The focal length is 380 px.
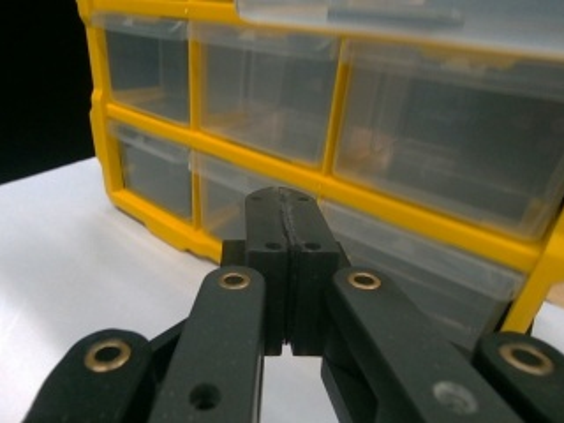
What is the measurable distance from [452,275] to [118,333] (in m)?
0.195

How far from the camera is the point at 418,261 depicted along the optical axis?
22.3cm

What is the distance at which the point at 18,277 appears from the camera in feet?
1.010

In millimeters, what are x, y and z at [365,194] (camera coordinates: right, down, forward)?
(49, -10, 236)

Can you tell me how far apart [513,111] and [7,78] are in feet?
3.219

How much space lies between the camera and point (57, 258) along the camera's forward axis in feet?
1.097

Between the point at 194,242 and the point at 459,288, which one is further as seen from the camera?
the point at 194,242

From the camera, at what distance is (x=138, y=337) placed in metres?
0.060

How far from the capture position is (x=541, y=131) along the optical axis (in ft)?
0.583

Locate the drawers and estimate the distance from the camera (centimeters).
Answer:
(437, 133), 20.4 centimeters

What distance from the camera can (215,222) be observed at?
0.335 m

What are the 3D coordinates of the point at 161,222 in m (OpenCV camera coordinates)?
(-0.118, 0.011, 0.365)

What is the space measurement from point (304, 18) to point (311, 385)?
226mm

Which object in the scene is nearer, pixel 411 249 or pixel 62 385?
pixel 62 385

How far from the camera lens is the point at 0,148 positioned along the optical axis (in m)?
0.826

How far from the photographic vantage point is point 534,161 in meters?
0.184

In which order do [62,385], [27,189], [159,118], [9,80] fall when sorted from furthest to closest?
[9,80]
[27,189]
[159,118]
[62,385]

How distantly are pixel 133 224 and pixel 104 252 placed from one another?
53 millimetres
